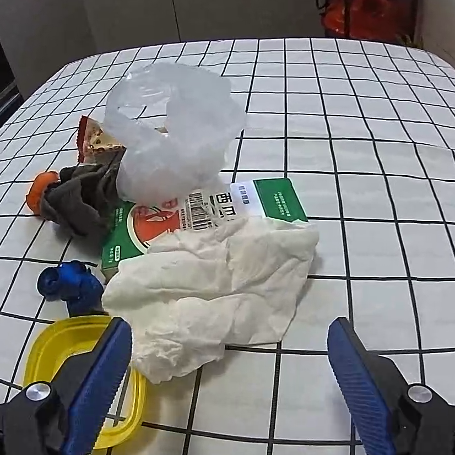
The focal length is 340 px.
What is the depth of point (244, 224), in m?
0.185
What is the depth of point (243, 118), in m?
0.176
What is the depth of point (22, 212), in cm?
26.5
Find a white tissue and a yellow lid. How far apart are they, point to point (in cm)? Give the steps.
White tissue: at (204, 291), depth: about 16.2 cm
Yellow lid: at (76, 335), depth: about 17.3 cm
Difference in the image plane: about 8.0 cm
Depth difference = 17.3 - 16.2 = 1.1 cm
Total distance = sqrt(difference in the image plane^2 + depth difference^2) = sqrt(8.0^2 + 1.1^2) = 8.1 cm
